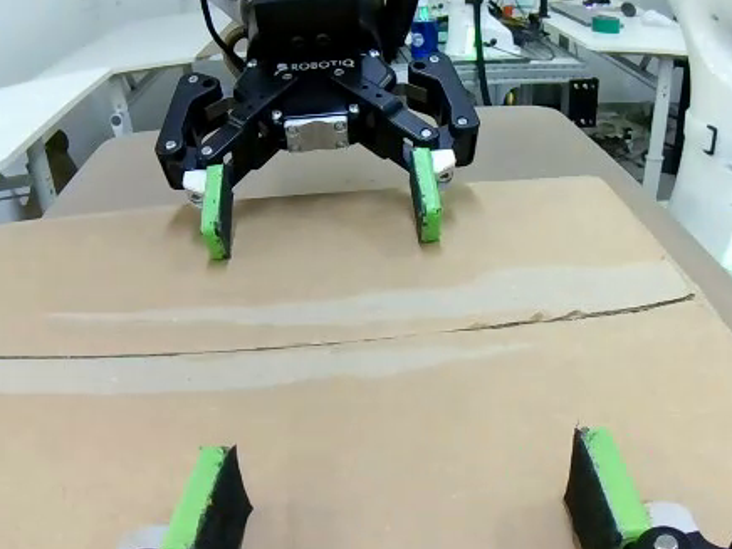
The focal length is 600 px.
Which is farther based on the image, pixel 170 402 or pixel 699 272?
pixel 699 272

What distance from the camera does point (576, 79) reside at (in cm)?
154.7

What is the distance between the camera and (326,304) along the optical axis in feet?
0.726

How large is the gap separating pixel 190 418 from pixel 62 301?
0.094 meters

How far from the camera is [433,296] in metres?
0.221

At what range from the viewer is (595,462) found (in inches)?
4.93

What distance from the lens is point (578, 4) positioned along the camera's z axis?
6.479 ft

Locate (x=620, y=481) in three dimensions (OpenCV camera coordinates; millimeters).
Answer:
(55, 44, 118)

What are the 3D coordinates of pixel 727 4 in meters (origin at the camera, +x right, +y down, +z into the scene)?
(0.374, -0.284, 0.511)

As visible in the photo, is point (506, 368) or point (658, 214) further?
point (658, 214)

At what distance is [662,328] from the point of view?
19.6cm

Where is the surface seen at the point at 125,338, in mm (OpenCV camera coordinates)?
(-88, 23, 209)

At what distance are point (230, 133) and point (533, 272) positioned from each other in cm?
14.3

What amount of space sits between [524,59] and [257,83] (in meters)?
1.435

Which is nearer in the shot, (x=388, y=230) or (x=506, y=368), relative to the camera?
(x=506, y=368)

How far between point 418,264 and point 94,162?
0.580m

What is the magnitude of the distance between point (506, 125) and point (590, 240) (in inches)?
19.32

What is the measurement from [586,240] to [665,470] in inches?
4.65

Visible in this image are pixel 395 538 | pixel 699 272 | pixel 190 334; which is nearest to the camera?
pixel 395 538

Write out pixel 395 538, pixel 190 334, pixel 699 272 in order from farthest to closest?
pixel 699 272
pixel 190 334
pixel 395 538

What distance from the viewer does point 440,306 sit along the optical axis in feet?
0.708

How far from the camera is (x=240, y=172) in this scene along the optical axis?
27.2 cm

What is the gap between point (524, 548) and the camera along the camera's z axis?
13.6 centimetres
